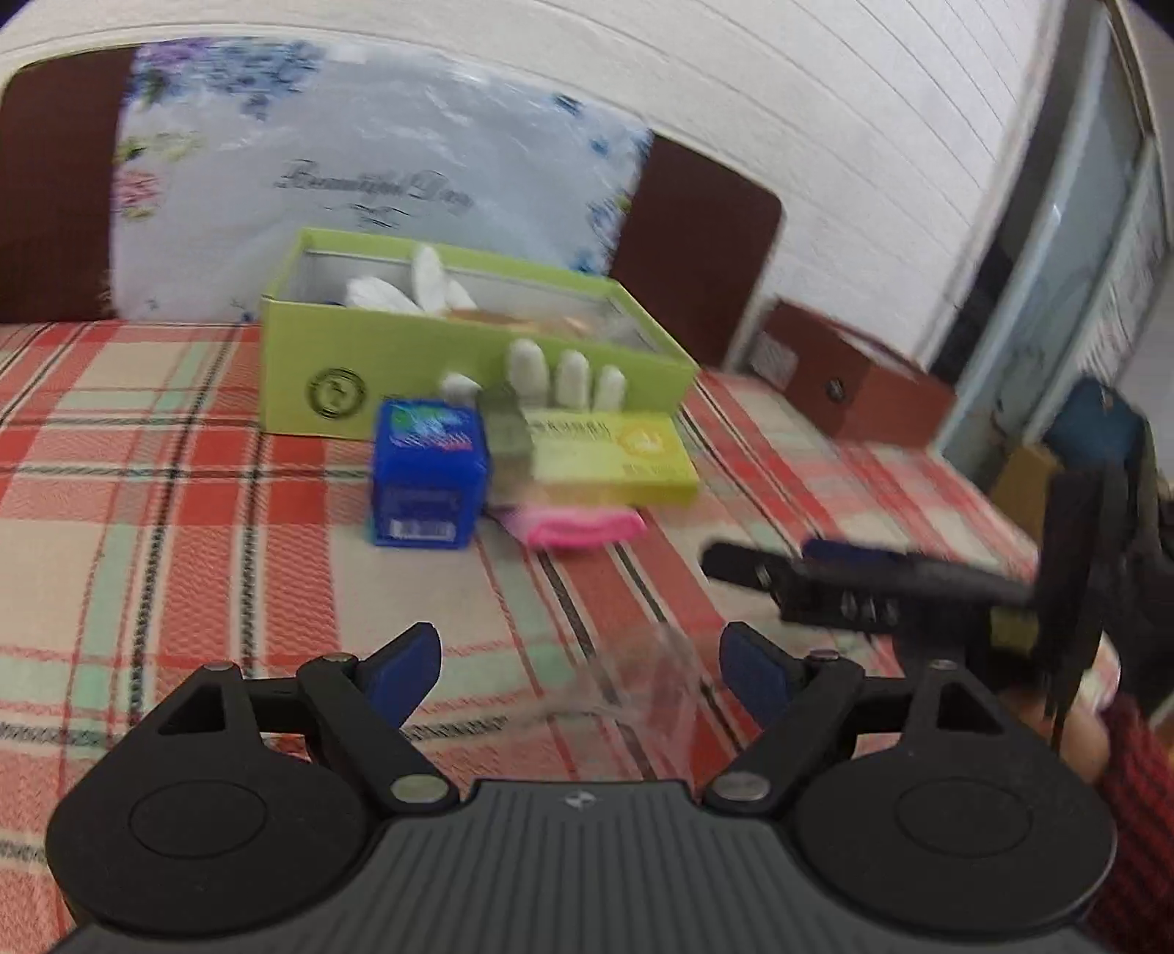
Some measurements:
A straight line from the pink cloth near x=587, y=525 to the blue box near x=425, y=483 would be 8.1 cm long.
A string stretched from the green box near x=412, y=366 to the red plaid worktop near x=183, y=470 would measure 14.5 cm.
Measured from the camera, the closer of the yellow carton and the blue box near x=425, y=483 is the blue box.
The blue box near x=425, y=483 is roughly 5.3 cm across.
